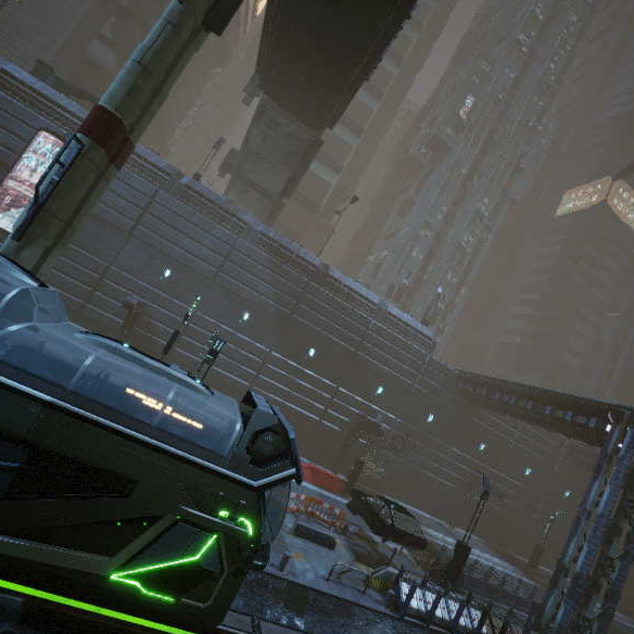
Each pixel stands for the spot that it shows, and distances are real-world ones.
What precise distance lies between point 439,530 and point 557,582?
33.6 ft

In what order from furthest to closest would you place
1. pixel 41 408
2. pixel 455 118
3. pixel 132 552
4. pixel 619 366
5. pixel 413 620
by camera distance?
pixel 619 366
pixel 455 118
pixel 413 620
pixel 132 552
pixel 41 408

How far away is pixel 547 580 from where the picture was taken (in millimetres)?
29100

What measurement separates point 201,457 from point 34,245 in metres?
8.23

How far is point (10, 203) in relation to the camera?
69.1 ft

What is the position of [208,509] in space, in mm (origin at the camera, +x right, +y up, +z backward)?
(-2379, -4242, -7622)

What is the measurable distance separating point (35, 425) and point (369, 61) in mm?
20131

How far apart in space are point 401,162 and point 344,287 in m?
38.1

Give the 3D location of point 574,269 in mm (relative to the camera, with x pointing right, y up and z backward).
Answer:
(40414, 7391, -54629)

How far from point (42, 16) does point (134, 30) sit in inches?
316

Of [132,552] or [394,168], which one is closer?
[132,552]

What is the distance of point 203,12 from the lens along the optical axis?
12015 millimetres

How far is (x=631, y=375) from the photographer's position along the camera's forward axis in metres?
51.3

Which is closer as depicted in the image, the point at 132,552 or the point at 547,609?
the point at 132,552

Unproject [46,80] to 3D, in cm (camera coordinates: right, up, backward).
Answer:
(-1849, 1611, -2370)

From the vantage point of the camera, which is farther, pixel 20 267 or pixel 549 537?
pixel 549 537

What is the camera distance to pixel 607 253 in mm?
56442

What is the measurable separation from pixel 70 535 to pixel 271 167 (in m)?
25.9

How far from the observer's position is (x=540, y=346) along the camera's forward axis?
52723 mm

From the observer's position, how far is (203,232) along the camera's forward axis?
24.1 metres

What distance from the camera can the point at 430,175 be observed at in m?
50.1

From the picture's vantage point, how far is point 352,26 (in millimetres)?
15322

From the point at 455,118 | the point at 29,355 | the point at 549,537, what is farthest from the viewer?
the point at 455,118
